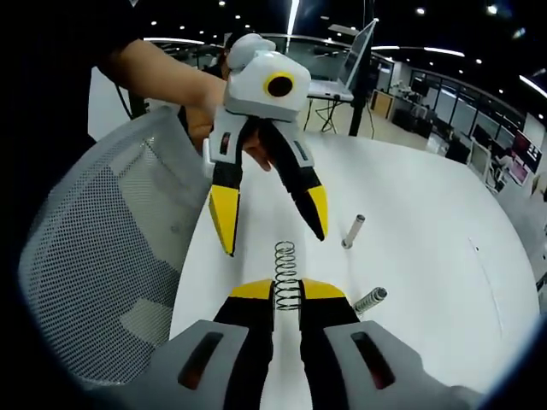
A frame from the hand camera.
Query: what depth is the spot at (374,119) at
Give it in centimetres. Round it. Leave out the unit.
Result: 394
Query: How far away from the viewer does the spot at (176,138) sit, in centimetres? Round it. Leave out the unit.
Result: 26
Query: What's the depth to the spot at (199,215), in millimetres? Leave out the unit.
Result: 289
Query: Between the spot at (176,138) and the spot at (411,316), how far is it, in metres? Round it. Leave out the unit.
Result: 0.45
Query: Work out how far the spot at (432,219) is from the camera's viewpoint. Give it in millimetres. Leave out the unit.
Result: 290
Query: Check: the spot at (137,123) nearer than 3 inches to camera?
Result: no
